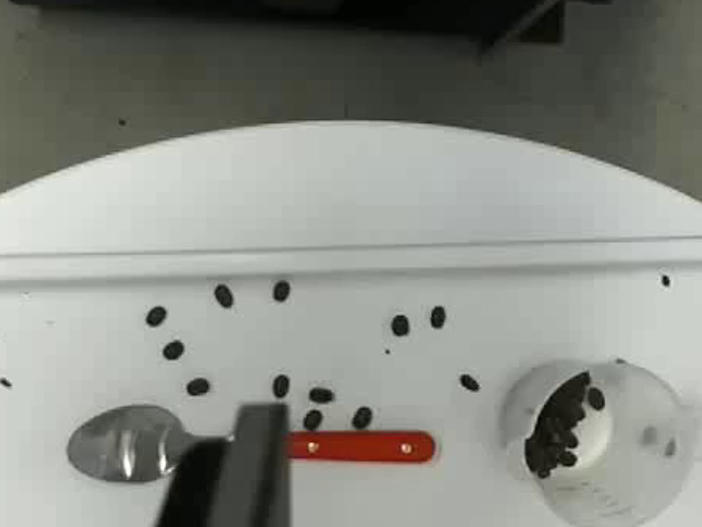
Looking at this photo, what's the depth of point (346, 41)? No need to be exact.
around 139 cm
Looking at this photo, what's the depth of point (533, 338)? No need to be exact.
around 64 cm
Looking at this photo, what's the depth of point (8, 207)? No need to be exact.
around 61 cm
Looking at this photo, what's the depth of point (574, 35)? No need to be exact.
around 144 cm
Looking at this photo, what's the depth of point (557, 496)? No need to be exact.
around 63 cm
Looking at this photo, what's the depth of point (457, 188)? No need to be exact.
around 64 cm
